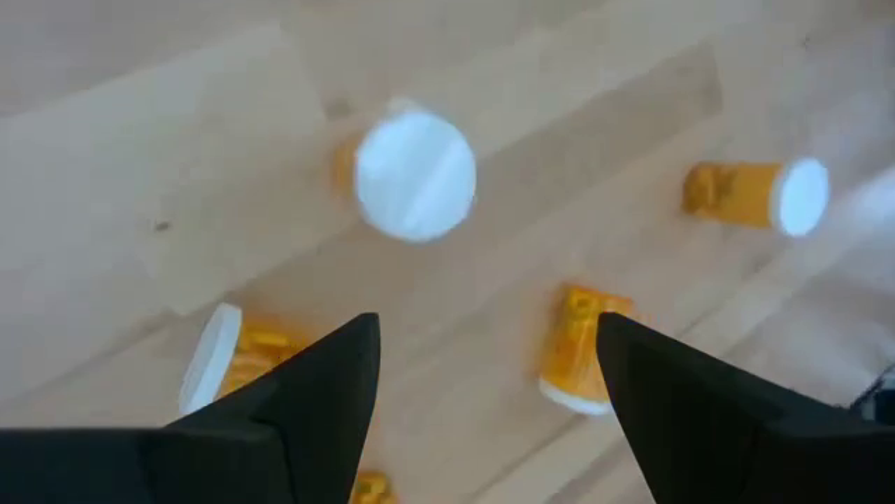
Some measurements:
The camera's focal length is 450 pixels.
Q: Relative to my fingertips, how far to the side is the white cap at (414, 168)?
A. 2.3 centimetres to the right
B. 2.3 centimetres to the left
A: B
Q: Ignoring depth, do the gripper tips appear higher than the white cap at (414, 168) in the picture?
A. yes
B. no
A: B
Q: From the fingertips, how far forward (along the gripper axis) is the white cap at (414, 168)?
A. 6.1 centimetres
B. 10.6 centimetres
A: A
